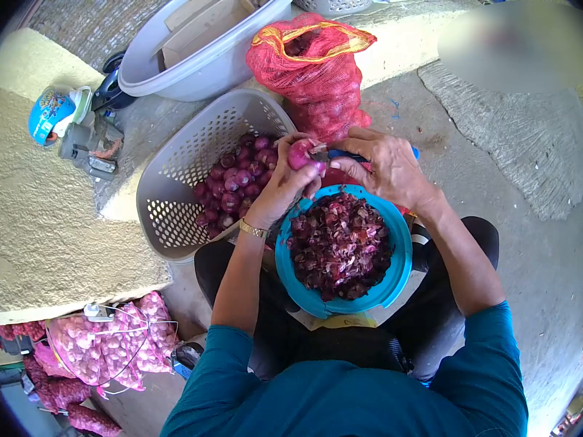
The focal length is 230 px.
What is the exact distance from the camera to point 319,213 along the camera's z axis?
66.7 centimetres

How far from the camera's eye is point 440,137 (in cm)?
73.4

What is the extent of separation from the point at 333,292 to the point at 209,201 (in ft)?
1.708

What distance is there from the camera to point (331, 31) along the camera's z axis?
345 millimetres

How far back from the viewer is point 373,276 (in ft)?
2.243

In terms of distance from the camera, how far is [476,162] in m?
0.688

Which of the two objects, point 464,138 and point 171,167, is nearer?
point 171,167

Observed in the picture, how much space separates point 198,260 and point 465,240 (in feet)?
1.475

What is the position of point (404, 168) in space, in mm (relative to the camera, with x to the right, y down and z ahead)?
(133, -59, 238)

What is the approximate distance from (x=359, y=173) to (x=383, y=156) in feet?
0.132

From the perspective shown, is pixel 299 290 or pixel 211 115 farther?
pixel 299 290

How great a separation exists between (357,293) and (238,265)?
492 mm

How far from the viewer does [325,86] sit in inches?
17.75

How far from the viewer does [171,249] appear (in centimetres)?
53.1

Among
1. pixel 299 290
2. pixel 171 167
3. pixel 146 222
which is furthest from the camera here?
pixel 299 290

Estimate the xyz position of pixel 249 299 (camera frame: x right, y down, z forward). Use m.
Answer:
(-0.067, 0.128, 0.338)

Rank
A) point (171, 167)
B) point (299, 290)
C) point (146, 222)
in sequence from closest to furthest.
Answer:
point (146, 222) < point (171, 167) < point (299, 290)

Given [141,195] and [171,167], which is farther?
[171,167]

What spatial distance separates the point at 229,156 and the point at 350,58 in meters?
0.466

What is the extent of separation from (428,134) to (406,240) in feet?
1.606

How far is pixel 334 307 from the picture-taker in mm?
649

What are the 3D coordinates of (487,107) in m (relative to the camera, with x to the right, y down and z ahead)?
(0.898, -0.517, 0.640)

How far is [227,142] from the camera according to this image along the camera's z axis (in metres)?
0.655
